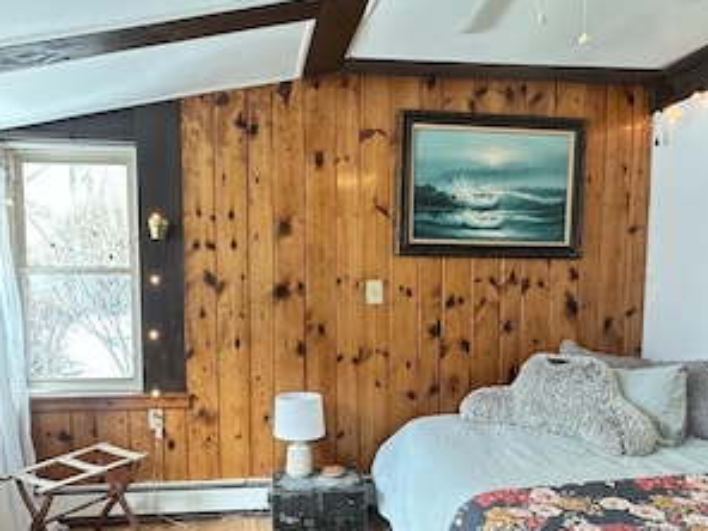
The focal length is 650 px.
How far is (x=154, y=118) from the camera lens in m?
3.45

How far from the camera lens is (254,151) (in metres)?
3.51

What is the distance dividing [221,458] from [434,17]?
2.43m

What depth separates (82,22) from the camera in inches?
90.8

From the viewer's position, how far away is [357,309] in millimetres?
3562

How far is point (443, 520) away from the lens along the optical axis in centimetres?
222

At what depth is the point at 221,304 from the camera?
3471 mm

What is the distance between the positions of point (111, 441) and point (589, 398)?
2448mm

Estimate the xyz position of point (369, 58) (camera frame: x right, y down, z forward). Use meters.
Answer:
(0.07, -1.03, 3.47)

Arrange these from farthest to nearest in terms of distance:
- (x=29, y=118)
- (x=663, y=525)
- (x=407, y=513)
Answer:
1. (x=29, y=118)
2. (x=407, y=513)
3. (x=663, y=525)

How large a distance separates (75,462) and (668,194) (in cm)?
341

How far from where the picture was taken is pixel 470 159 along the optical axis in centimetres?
366

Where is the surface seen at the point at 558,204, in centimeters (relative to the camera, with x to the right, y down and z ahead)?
(114, -31, 372)

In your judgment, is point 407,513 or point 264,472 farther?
point 264,472

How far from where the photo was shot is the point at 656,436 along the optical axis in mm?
2743

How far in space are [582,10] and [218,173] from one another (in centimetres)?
187

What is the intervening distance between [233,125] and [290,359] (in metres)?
1.29

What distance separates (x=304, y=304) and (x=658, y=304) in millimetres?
1993

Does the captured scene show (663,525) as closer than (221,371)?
Yes

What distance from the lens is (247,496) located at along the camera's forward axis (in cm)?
344

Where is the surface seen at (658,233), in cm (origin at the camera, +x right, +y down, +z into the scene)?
(172, -15, 374)

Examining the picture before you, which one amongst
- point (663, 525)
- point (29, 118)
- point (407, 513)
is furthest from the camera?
point (29, 118)

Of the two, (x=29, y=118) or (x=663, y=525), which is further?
(x=29, y=118)
